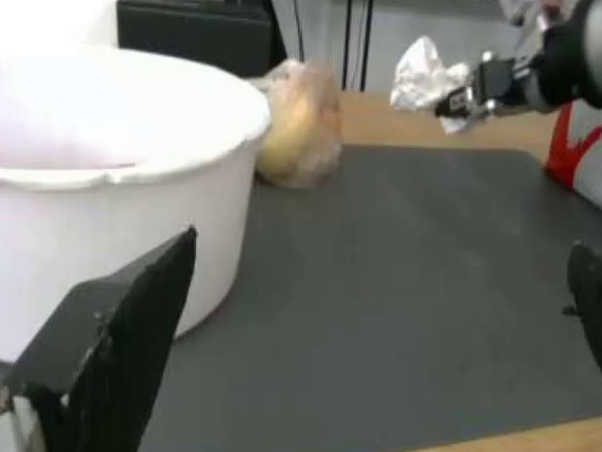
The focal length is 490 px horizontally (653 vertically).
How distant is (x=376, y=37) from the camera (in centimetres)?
310.4

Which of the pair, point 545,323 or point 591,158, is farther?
point 591,158

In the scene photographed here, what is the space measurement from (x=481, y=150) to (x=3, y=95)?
0.53 metres

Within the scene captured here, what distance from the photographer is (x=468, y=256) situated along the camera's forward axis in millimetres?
410

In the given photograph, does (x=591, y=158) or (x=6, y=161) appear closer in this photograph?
(x=6, y=161)

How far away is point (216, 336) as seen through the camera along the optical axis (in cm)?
30.3

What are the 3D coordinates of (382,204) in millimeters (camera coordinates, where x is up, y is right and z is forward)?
(16, 81, 477)

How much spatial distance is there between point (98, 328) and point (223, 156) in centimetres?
17.1

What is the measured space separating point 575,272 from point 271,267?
0.27m

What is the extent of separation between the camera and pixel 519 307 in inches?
13.86

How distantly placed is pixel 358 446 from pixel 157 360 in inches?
6.35

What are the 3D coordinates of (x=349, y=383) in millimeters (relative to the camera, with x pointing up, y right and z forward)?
(-69, 29, 280)

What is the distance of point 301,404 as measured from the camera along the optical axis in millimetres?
265

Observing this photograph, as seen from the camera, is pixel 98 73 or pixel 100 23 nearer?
pixel 98 73

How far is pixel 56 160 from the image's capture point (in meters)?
0.40

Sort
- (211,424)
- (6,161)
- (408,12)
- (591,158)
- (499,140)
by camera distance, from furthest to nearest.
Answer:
1. (408,12)
2. (499,140)
3. (591,158)
4. (6,161)
5. (211,424)

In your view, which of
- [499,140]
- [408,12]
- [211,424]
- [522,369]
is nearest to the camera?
[211,424]

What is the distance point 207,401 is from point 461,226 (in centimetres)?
29.0

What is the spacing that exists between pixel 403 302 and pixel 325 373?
0.09m

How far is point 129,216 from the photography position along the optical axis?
0.777ft

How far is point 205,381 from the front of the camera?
0.27m

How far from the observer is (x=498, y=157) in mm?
627

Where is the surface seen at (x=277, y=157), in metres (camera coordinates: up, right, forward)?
(0.048, -0.020, 0.466)
